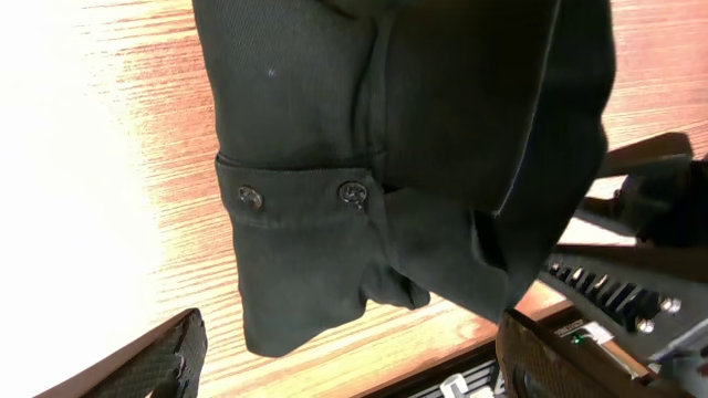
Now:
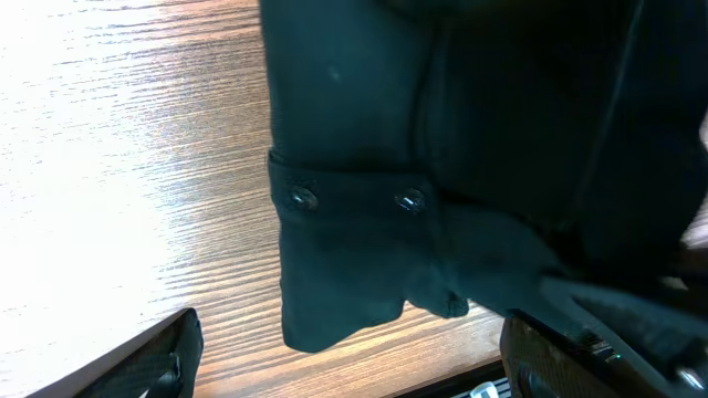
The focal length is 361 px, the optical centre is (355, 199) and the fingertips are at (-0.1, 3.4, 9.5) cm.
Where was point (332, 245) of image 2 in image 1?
[283, 244]
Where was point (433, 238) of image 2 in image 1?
[379, 231]
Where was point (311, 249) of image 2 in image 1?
[263, 249]
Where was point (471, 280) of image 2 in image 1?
[421, 271]
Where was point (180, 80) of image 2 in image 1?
[156, 79]
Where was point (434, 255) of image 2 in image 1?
[383, 249]
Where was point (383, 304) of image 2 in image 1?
[341, 302]
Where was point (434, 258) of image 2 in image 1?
[383, 251]
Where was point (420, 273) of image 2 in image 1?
[374, 268]
